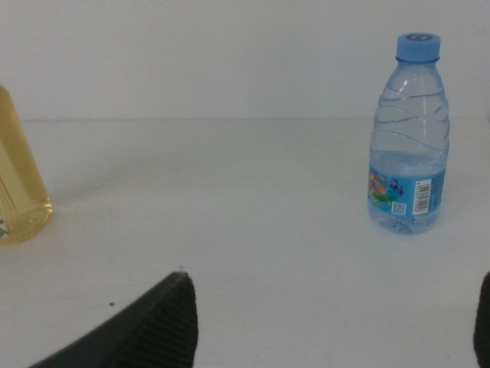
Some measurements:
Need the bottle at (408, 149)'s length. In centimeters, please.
Approximately 16.2 cm.
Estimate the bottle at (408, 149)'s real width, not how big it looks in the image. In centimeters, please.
It's about 5.8 cm across.
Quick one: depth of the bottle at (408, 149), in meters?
Approximately 0.360 m.
